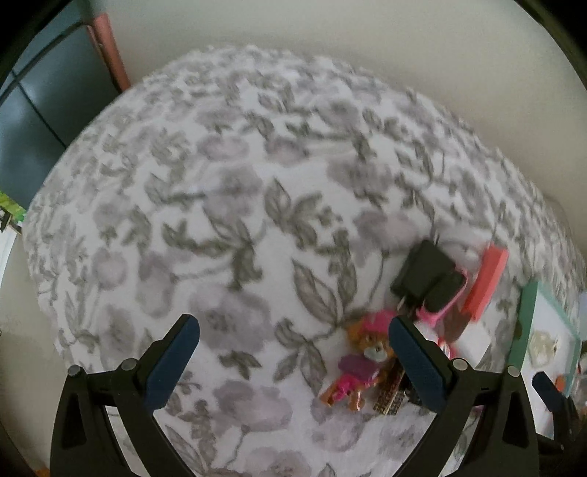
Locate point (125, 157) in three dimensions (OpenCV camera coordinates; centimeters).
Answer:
(-25.0, -14.2, 24.7)

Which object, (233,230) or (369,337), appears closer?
(369,337)

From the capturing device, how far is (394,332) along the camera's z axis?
0.104 meters

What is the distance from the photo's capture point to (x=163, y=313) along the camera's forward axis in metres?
0.177

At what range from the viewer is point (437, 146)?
0.250 m

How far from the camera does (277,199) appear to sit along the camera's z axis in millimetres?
215

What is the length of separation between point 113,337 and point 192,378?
0.101 m

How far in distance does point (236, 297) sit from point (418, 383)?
0.151m

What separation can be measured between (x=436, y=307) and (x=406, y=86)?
41.3 cm

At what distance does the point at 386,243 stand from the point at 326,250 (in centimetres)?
5.9

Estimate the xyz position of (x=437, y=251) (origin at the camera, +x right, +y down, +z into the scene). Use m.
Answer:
(0.126, 0.000, 0.167)

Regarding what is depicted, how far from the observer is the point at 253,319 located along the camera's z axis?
178mm

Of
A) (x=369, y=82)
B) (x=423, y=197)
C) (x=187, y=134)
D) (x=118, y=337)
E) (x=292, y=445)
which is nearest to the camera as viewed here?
(x=292, y=445)

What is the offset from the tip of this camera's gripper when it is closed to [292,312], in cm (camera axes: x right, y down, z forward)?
(0.0, 1.4, 5.0)

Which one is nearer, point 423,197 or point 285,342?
point 285,342

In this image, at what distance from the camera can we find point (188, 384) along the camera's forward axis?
157 millimetres

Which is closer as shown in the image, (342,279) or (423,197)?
(342,279)

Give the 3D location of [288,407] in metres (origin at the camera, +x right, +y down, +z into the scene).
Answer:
(-0.003, 0.127, 0.153)

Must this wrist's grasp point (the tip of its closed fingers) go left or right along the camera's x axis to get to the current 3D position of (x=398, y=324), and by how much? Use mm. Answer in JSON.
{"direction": "right", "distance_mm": 53}

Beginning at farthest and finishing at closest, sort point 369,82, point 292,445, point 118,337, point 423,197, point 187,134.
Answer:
point 369,82, point 187,134, point 423,197, point 118,337, point 292,445

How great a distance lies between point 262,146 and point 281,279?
15.6cm

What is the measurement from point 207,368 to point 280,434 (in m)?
0.084

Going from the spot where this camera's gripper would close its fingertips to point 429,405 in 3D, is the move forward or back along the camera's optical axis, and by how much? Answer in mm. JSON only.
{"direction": "back", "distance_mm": 71}

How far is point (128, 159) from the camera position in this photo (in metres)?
0.245

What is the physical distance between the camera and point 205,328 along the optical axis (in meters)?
0.174

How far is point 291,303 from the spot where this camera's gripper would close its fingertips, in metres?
0.053

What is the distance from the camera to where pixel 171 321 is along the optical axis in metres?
0.175
